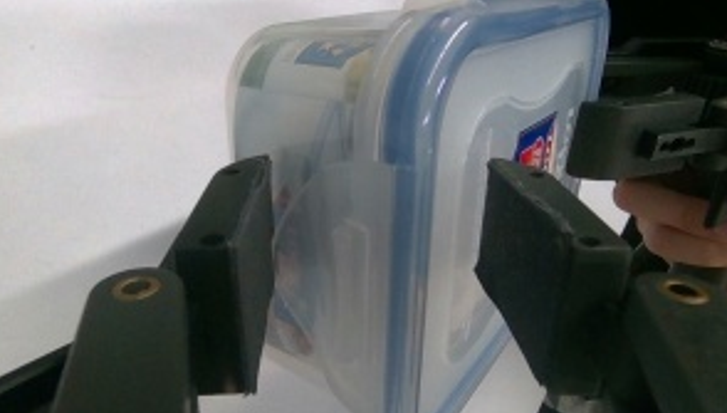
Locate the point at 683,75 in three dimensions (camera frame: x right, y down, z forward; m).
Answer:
(0.124, -0.051, 0.213)

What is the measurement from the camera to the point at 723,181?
0.626ft

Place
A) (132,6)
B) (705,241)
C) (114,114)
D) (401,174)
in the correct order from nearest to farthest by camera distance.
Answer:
(401,174)
(114,114)
(132,6)
(705,241)

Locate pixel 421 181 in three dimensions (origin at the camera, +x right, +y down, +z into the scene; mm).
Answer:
(10, -4, 92)

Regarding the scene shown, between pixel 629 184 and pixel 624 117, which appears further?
pixel 629 184

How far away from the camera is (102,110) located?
161mm

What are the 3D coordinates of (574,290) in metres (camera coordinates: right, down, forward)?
(0.029, 0.011, 0.074)

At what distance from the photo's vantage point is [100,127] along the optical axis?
0.518 ft

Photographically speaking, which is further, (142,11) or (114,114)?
(142,11)

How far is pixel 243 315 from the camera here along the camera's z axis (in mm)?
80

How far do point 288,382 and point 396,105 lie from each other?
0.115m

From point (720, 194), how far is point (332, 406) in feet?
0.511

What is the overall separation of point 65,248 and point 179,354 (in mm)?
97

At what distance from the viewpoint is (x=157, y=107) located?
0.576ft

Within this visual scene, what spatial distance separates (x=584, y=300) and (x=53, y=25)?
16.5 cm

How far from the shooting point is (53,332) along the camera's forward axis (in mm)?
128

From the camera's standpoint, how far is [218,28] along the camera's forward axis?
0.211 metres

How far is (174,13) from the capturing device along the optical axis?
0.645ft

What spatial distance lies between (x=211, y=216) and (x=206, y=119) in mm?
112

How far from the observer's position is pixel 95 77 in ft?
0.535

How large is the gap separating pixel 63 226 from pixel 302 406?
3.59 inches

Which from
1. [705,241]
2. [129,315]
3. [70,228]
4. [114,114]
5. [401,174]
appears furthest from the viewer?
[705,241]
